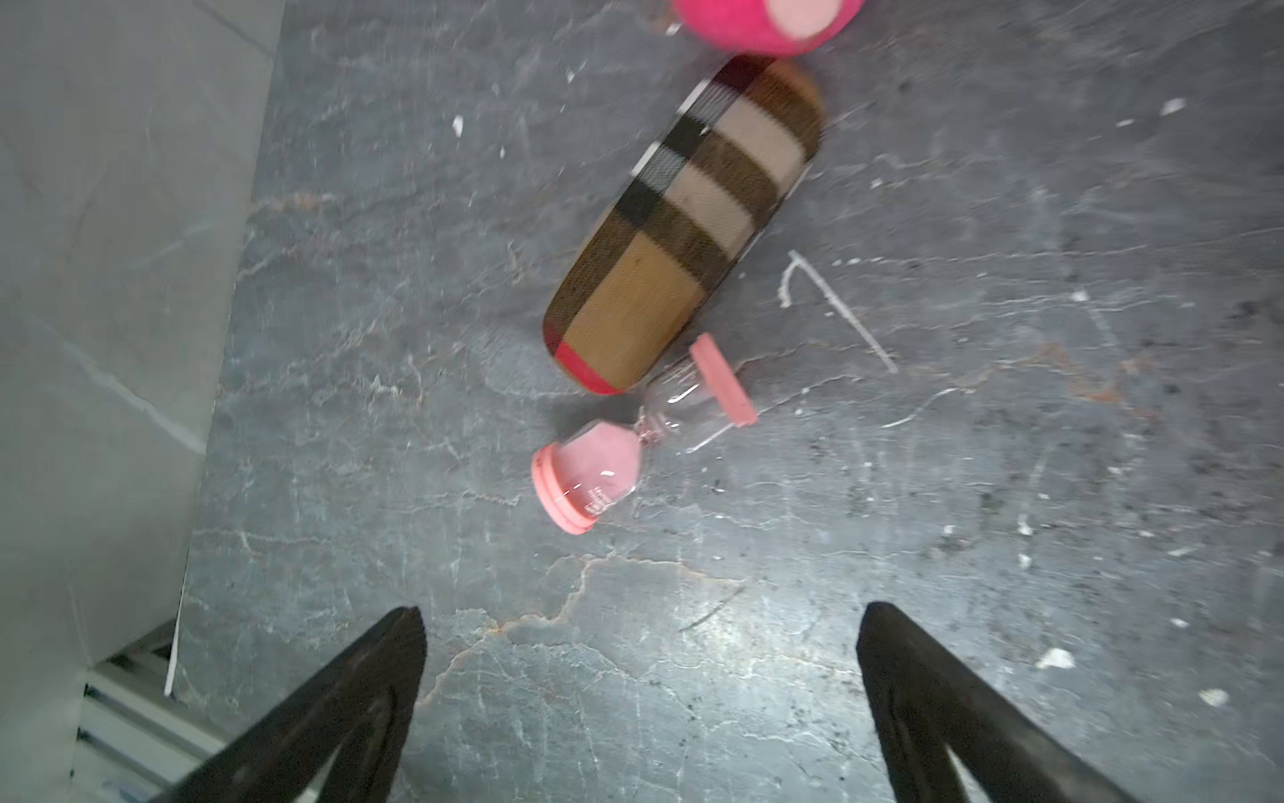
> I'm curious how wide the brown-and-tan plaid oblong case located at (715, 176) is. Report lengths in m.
roughly 0.058 meters
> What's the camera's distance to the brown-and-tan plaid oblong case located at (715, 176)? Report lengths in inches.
roughly 7.4 inches
